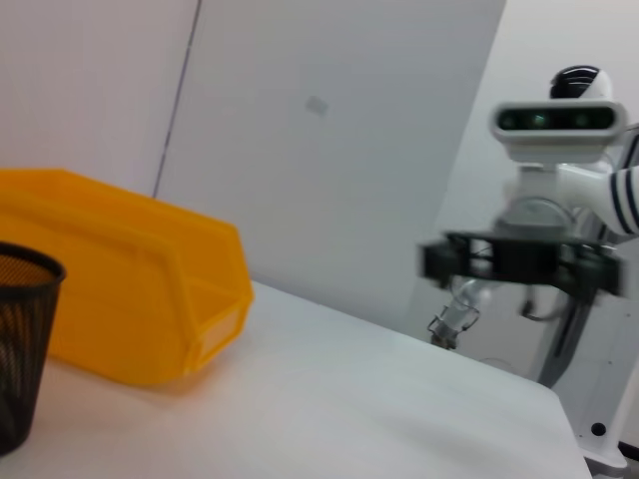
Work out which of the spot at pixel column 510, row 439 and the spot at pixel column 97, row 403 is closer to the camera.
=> spot at pixel column 97, row 403
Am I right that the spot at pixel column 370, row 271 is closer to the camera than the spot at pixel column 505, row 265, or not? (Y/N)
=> N
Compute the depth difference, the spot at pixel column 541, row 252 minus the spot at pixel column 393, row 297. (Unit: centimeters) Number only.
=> -42.4
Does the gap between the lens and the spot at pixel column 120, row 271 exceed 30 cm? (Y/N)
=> Y
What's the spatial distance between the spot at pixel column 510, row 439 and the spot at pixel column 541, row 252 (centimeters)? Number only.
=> 22.5
